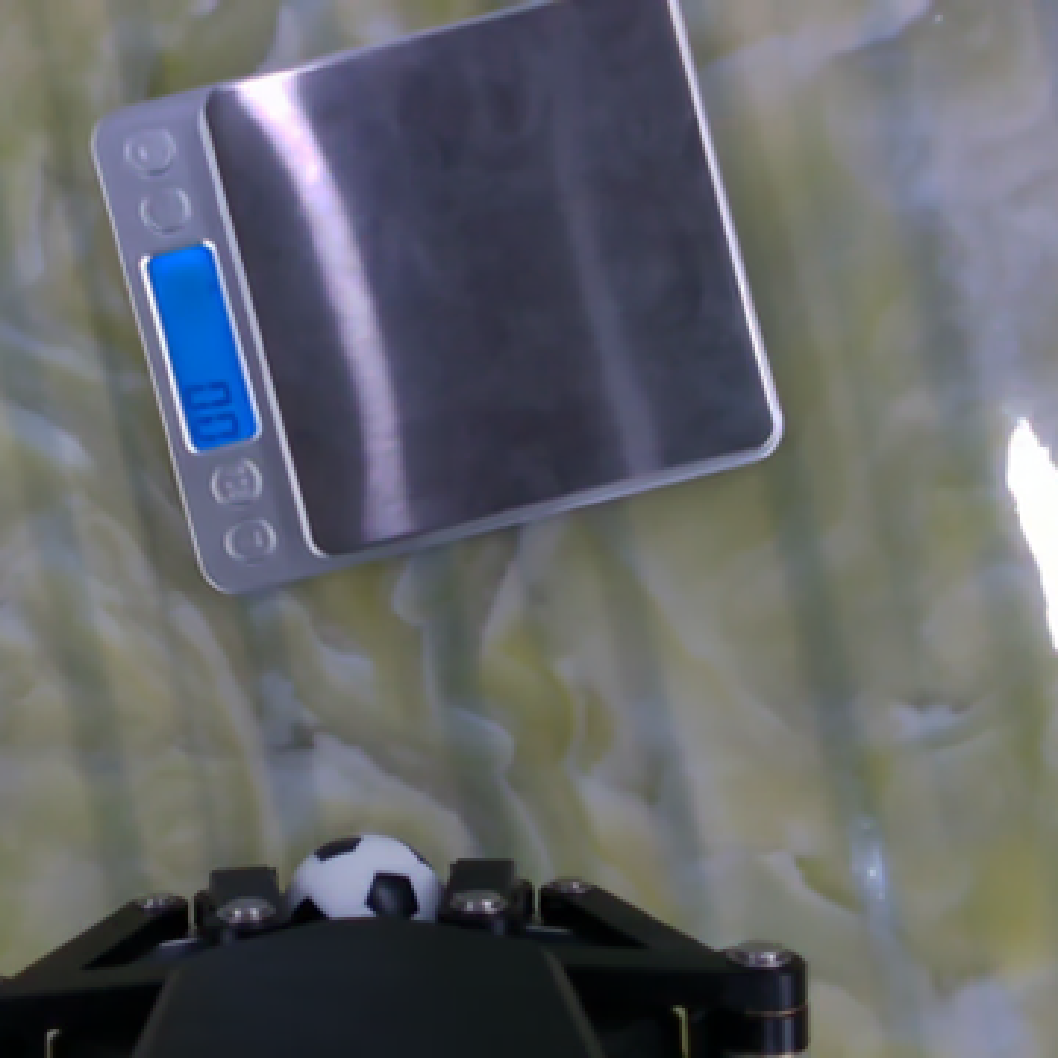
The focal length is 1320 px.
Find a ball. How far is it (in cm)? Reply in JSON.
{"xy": [365, 877], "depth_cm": 26.1}
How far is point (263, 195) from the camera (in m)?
0.28
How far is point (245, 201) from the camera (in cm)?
28.1
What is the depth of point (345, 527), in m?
0.28
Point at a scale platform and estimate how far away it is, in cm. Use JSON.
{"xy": [424, 224], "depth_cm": 28.0}
